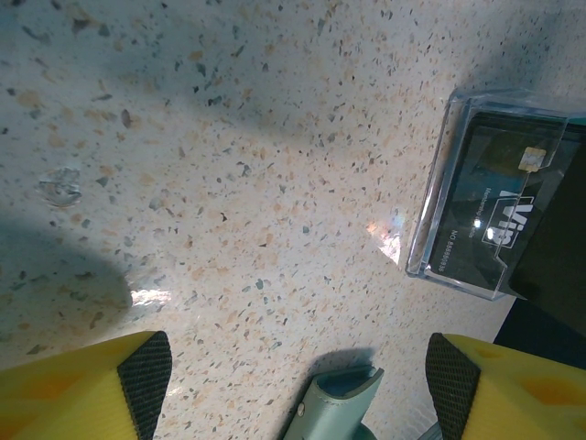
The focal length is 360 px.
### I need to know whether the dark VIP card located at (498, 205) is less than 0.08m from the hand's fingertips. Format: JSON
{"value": false}

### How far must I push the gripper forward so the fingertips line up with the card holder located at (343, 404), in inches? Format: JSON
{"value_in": 2.0}

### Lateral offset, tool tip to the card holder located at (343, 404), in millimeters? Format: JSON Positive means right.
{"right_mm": 24}

